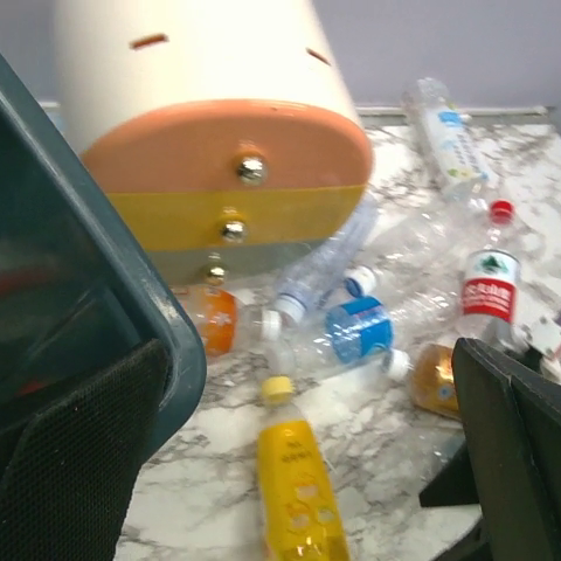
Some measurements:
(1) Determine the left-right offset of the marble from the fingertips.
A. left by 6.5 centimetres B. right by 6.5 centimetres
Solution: B. right by 6.5 centimetres
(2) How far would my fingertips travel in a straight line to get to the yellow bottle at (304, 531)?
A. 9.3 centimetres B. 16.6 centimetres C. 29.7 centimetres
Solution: C. 29.7 centimetres
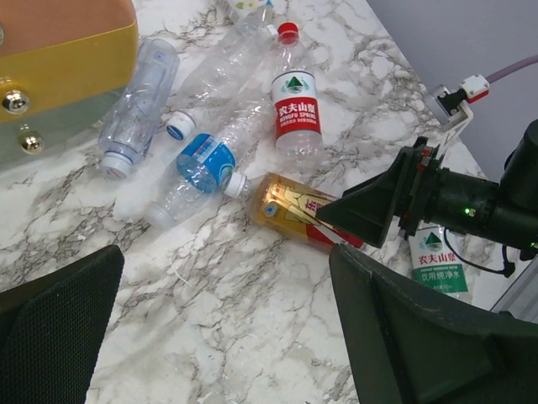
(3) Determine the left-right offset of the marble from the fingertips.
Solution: left by 1.5 centimetres
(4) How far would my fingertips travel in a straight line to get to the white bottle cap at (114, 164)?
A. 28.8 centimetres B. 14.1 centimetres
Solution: A. 28.8 centimetres
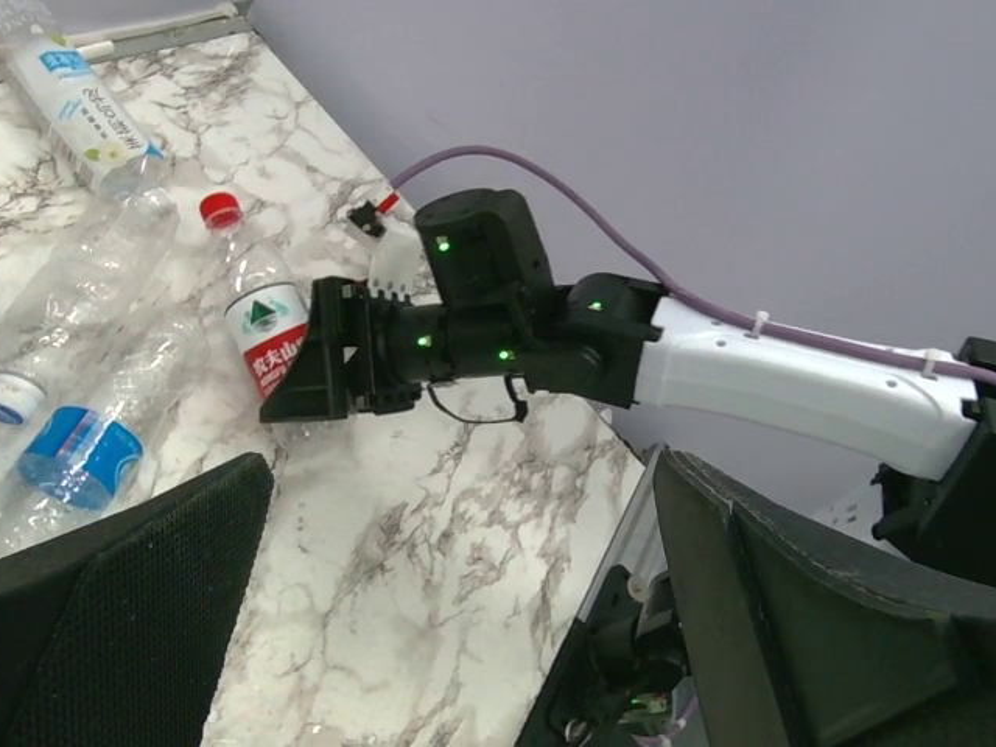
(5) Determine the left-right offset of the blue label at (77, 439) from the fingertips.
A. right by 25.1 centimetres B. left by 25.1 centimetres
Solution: B. left by 25.1 centimetres
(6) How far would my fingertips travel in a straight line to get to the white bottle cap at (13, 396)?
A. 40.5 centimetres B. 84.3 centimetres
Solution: A. 40.5 centimetres
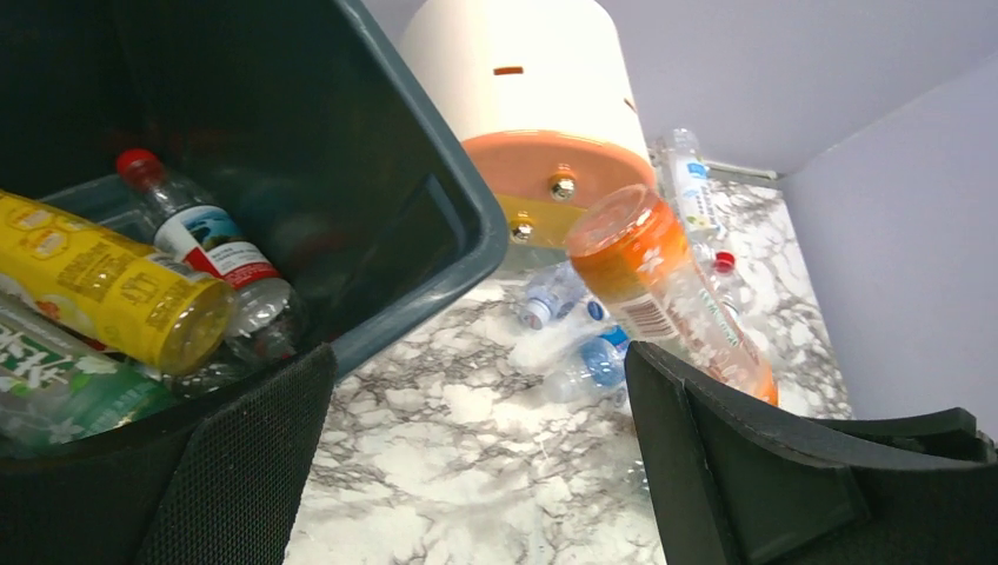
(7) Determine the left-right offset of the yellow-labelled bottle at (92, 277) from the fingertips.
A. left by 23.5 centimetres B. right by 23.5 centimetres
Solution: A. left by 23.5 centimetres
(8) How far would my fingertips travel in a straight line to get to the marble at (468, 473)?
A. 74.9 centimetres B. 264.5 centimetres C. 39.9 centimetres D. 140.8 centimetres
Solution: C. 39.9 centimetres
